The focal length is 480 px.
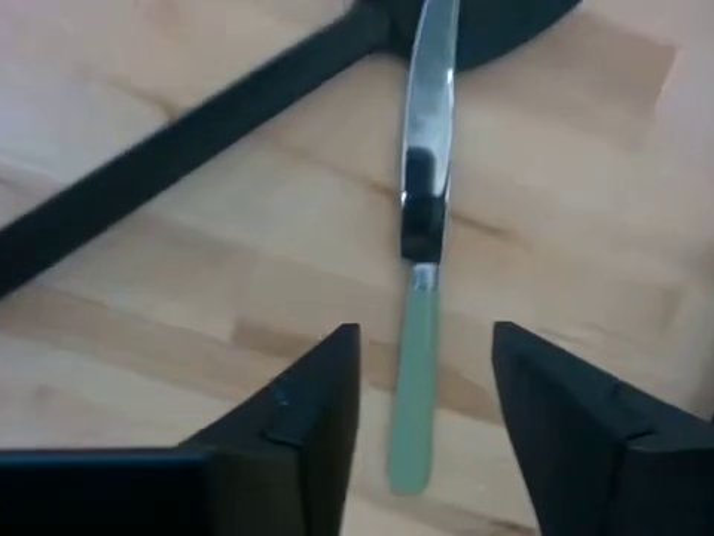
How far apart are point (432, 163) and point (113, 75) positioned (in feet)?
0.428

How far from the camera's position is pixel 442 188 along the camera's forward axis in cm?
19.3

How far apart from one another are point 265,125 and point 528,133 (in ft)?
0.348

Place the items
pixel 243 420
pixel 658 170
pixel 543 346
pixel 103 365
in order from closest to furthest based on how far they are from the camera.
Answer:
pixel 243 420
pixel 543 346
pixel 658 170
pixel 103 365

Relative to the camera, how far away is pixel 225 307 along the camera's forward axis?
21.1cm

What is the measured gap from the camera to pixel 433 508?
0.222 meters

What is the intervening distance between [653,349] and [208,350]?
19.3cm

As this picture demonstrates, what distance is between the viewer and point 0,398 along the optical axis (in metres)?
0.223

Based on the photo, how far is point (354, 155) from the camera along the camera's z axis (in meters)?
0.197

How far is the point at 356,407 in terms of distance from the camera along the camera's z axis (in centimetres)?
9.6

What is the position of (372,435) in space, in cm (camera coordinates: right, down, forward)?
(0.7, 7.4, 21.7)

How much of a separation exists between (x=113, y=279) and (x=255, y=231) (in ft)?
0.210

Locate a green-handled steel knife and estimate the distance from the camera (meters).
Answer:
(420, 268), 0.201 meters

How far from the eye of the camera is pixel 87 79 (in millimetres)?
198

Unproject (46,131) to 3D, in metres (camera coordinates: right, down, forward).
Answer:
(-0.124, -0.055, 0.202)

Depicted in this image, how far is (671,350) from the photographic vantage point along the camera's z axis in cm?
20.3

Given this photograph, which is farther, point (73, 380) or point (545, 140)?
point (73, 380)

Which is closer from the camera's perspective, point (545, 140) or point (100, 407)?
point (545, 140)
